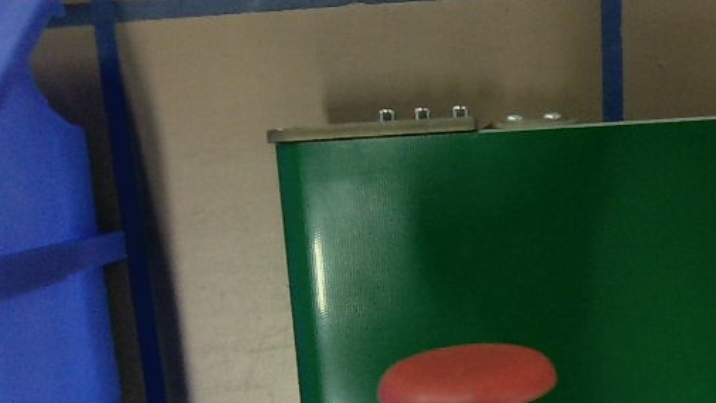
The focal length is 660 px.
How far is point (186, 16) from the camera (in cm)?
31.0
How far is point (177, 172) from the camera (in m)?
0.32
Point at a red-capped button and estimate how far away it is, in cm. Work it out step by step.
Position in the image: (462, 381)
Opposite edges: (380, 382), (555, 382)
Span in pixels = 555 - 380 = 175 px
Real span ≈ 4.3 cm
Distance from the camera = focal length · real span / span in pixels = 660 · 4.3 / 175 = 16.2 cm
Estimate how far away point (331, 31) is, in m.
0.31
